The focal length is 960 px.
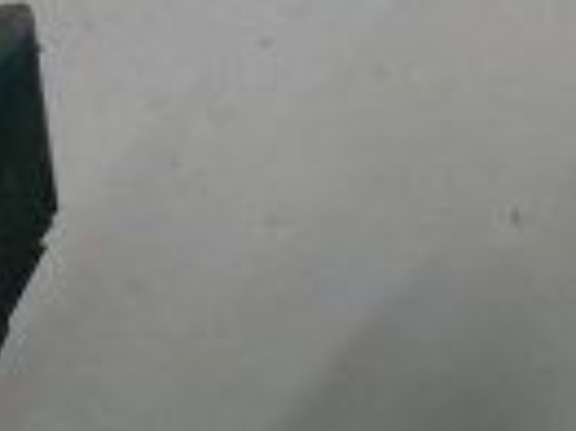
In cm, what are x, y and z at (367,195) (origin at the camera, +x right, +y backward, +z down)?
(1.2, -14.5, -0.3)

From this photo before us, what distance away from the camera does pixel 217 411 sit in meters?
0.135

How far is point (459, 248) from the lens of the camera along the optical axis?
0.138 m

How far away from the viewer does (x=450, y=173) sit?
0.472 ft

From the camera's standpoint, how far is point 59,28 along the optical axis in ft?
0.561

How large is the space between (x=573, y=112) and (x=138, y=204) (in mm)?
69

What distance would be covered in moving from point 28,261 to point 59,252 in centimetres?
5.2

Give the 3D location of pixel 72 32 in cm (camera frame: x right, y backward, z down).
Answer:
(-3.8, -17.0, -3.3)

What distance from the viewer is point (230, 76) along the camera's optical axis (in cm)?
15.9

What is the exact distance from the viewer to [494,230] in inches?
5.46

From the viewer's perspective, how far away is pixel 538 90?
0.483ft

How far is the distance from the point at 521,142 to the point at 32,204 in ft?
0.251

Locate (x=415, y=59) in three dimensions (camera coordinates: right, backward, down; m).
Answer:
(0.021, -0.154, -0.026)

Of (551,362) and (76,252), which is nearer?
(551,362)

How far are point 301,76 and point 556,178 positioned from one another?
0.146 feet

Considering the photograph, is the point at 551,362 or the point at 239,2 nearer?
the point at 551,362

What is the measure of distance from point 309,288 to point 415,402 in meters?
0.022

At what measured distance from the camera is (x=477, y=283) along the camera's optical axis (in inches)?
5.34

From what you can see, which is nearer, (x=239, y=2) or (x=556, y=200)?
(x=556, y=200)

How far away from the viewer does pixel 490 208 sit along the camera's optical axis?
14.0 centimetres
